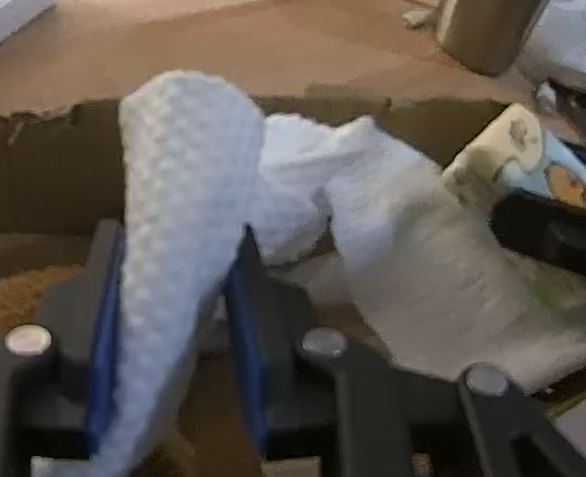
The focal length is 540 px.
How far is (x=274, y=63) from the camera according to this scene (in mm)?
317

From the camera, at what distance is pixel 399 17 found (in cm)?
38.7

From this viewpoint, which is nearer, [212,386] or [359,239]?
[359,239]

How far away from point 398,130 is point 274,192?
0.10 meters

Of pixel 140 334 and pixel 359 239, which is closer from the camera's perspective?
pixel 140 334

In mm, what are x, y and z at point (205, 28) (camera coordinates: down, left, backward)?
(-134, 54, -322)

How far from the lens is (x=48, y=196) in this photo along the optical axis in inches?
7.26

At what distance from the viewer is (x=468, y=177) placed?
16.4cm

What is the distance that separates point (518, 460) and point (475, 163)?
107 millimetres

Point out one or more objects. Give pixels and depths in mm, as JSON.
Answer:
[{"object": "brown plush", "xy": [8, 300], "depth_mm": 116}, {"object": "white waffle-textured cloth", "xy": [187, 191], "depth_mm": 102}, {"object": "white towel", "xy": [445, 278], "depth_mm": 164}]

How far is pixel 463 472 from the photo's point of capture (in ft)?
0.23

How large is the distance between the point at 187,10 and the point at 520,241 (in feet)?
0.90

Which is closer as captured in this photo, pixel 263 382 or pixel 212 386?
pixel 263 382

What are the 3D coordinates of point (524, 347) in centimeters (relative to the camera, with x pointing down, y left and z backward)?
(3.7, -7.2, -15.4)

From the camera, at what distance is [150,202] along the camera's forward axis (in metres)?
0.10

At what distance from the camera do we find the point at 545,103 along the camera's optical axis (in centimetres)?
36.3

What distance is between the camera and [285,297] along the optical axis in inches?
3.99

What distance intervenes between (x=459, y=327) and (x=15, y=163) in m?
0.16
